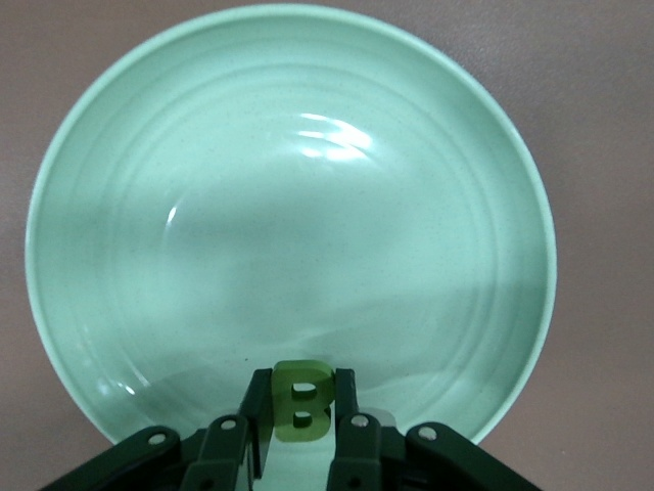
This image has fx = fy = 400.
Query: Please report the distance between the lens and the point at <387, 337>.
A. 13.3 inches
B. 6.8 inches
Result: B.
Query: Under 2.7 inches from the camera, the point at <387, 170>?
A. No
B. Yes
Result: A.
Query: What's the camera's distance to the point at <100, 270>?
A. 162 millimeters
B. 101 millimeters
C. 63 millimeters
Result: A.
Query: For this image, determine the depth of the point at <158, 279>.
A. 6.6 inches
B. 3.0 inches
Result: A.
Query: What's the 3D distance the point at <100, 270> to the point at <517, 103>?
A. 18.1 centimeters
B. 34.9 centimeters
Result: A.
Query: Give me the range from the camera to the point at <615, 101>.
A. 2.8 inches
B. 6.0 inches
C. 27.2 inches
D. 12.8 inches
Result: B.
